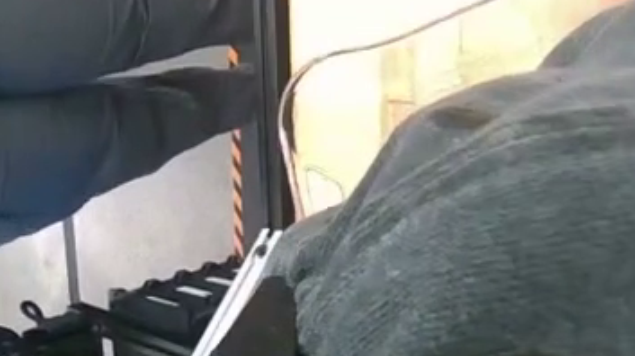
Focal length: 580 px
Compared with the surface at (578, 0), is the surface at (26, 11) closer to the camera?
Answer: no
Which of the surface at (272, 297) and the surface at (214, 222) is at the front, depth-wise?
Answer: the surface at (272, 297)
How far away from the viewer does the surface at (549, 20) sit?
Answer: 31.9 cm
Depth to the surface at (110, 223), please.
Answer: 198.5 cm
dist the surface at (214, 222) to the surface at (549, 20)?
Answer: 143.2 cm
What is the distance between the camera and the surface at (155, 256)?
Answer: 185.4 cm
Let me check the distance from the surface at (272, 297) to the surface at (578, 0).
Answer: 27.7 cm
